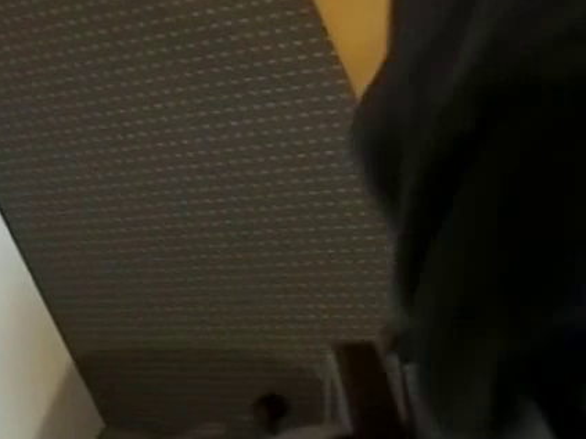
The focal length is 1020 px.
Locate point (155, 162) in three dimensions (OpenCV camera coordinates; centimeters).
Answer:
(-26.0, -10.5, 193.2)

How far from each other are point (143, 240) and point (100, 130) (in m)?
0.24

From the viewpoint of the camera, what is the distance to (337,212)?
184.2 centimetres

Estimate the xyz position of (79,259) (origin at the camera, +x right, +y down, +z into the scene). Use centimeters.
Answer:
(-45.2, 8.6, 213.7)

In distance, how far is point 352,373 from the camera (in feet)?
0.52

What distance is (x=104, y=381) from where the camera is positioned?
2325 millimetres

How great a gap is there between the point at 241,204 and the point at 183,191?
0.12 meters

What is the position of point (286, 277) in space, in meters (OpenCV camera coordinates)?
(-0.014, 0.114, 1.964)

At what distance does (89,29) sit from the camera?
182.5 centimetres

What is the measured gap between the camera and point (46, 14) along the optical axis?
1835 millimetres

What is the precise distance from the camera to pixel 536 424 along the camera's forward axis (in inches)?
5.68

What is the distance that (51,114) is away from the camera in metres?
1.96

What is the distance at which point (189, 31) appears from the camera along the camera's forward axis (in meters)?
1.76

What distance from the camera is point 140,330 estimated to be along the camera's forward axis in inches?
86.32
